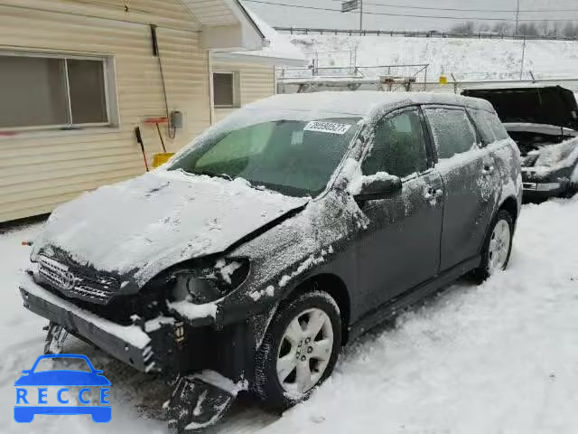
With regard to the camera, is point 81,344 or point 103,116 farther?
point 103,116

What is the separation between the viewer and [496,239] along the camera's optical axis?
4918 mm

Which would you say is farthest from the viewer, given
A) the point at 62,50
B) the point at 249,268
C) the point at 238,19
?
the point at 238,19

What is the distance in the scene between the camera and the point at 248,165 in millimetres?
3650

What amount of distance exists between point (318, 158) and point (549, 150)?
248 inches

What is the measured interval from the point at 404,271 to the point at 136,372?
6.32 feet

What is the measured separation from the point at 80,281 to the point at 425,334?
2.49m

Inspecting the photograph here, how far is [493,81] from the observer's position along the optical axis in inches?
1375

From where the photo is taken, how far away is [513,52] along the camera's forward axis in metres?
63.8

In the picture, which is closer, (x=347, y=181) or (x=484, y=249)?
(x=347, y=181)

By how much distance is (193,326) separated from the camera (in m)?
2.49

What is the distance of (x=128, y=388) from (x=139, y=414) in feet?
0.93

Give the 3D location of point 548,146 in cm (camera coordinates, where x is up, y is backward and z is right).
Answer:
(116, -846, 427)

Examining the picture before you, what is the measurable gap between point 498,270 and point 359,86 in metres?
27.6

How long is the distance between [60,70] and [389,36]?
228ft

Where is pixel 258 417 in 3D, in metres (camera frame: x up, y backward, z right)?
(-1.14, -2.95, -0.17)

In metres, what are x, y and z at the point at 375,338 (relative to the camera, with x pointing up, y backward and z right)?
(-0.90, -3.83, 0.64)

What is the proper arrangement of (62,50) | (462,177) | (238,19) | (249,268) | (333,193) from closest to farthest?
(249,268) < (333,193) < (462,177) < (62,50) < (238,19)

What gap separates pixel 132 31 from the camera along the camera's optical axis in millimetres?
8594

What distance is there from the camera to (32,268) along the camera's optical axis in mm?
3164

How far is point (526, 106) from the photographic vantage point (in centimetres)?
875

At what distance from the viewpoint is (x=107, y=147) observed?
8438 millimetres

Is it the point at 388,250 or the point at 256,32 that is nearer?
the point at 388,250
